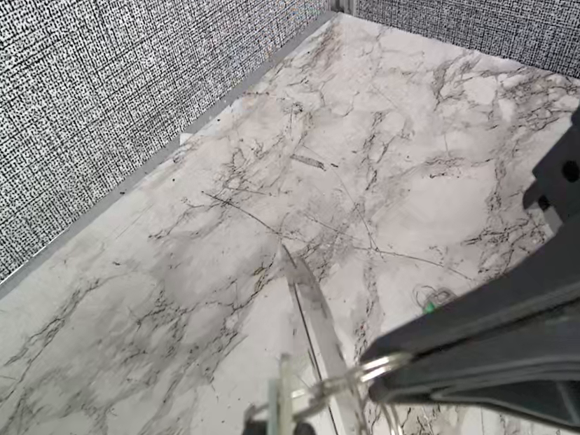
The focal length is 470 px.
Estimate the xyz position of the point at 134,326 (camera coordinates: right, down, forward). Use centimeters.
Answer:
(-13.9, 9.0, 42.3)

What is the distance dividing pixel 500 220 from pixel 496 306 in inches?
15.42

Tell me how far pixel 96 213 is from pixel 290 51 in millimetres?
348

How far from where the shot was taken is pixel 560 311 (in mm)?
103

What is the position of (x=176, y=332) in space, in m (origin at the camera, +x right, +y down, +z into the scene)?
(-0.100, 0.093, 0.416)

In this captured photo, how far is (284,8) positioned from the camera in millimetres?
691

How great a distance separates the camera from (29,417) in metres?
0.380

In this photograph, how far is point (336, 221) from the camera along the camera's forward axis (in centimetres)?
47.7

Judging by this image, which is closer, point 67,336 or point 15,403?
point 15,403

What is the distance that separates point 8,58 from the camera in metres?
0.412

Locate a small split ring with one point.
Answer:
[373, 366]

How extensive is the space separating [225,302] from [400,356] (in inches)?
13.32

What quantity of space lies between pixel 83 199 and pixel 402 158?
364 millimetres

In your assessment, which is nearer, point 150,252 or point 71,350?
point 71,350

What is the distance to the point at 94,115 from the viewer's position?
1.659 feet

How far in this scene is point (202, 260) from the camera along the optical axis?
1.507 feet

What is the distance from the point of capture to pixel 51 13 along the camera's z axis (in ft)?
1.400

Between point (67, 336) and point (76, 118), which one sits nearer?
point (67, 336)
